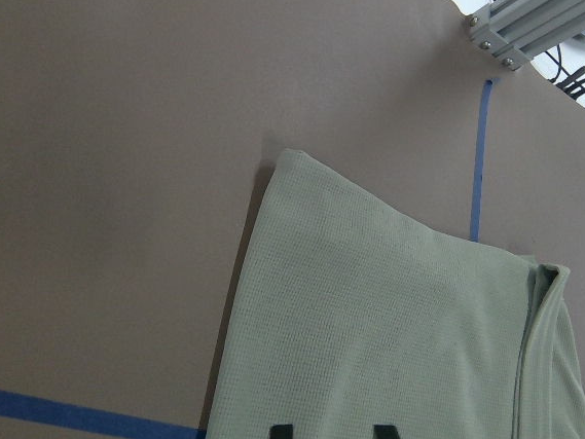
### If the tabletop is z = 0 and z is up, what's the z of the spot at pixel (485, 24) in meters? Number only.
0.024

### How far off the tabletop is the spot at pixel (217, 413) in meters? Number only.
0.000

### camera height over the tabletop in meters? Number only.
0.264

